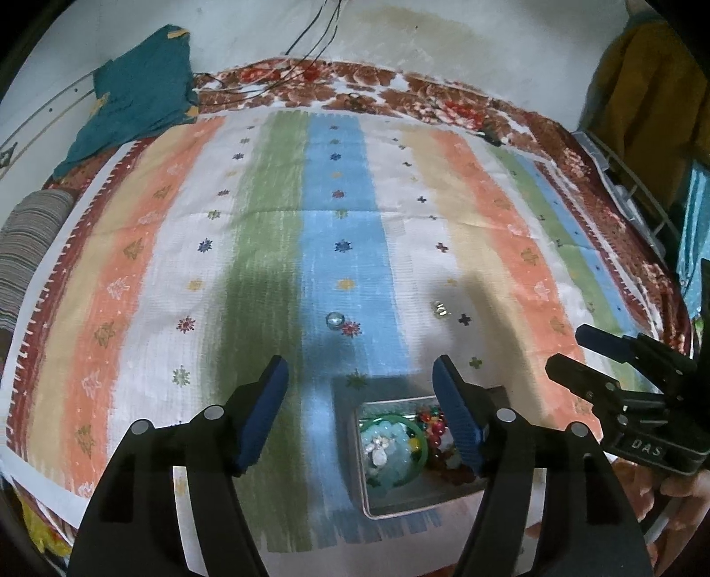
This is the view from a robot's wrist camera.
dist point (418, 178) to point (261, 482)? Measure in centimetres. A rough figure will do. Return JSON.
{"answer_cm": 52}
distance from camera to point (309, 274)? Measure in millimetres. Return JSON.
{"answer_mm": 324}
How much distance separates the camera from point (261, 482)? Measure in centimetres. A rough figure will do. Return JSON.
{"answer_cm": 19}
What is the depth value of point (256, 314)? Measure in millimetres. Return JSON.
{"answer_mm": 282}
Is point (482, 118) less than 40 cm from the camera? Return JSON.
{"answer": false}
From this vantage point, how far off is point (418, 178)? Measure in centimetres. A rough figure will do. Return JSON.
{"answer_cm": 48}
